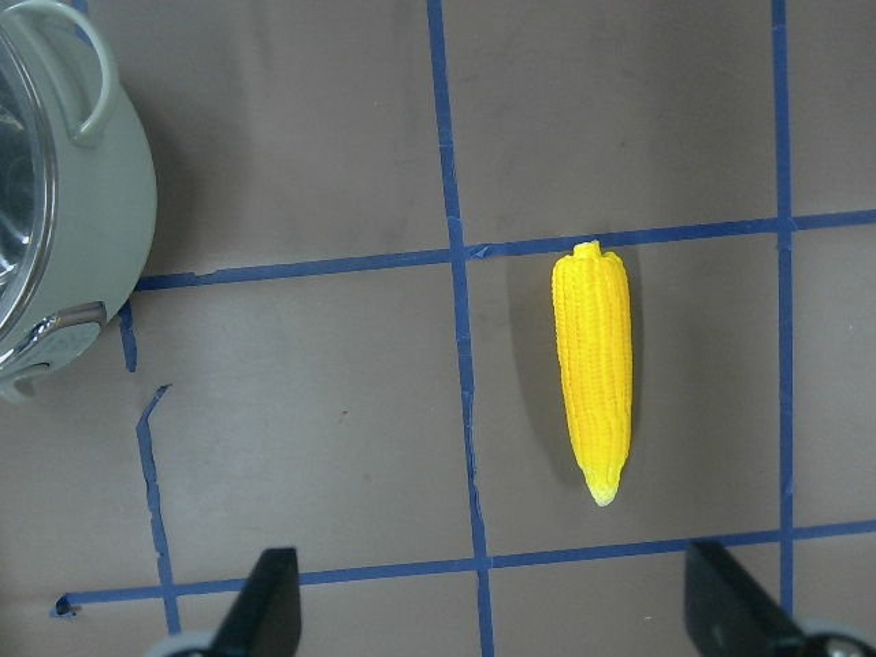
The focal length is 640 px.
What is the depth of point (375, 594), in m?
0.497
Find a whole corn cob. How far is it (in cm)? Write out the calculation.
Position in the image: (593, 371)
Opposite edges: (587, 243), (608, 503)
Size in the image = sqrt((608 - 587)**2 + (503 - 243)**2) = 261 px
Physical size ~ 18.7 cm
Distance from the camera = focal length * physical size / size in the image = 640 * 18.7 / 261 = 45.9 cm
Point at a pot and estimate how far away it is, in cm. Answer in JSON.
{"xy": [117, 205], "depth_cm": 36.8}
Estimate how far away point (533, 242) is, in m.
0.458
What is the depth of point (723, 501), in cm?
48.8
